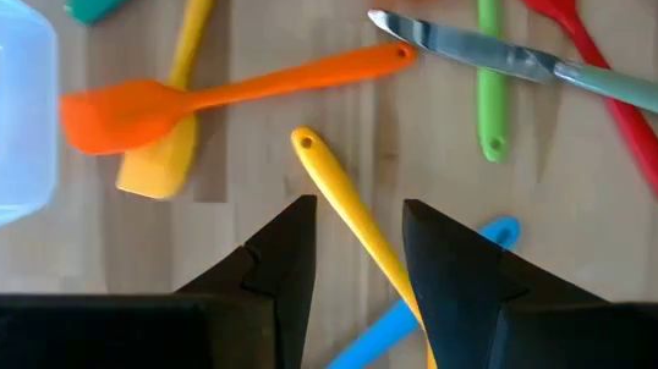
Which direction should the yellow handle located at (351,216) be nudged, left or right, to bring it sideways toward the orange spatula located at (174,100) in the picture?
Left
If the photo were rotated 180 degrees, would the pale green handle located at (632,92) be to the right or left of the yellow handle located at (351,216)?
Left
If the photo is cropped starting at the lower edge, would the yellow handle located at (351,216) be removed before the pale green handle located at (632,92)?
Yes
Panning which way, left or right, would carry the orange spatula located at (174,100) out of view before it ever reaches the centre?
Right
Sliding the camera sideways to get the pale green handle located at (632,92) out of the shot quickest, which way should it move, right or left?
Left
